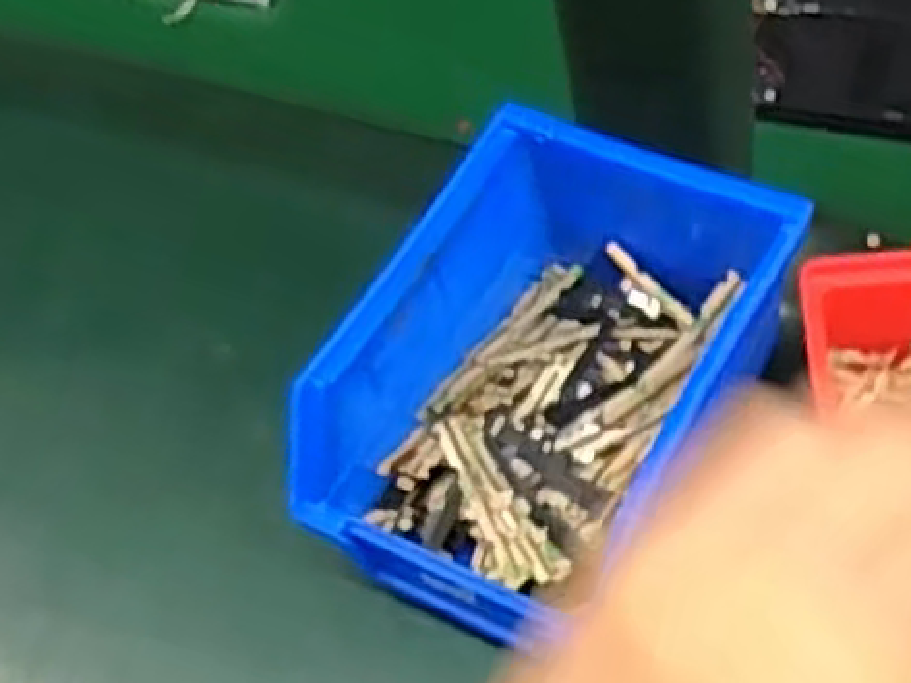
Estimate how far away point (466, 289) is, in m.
0.35
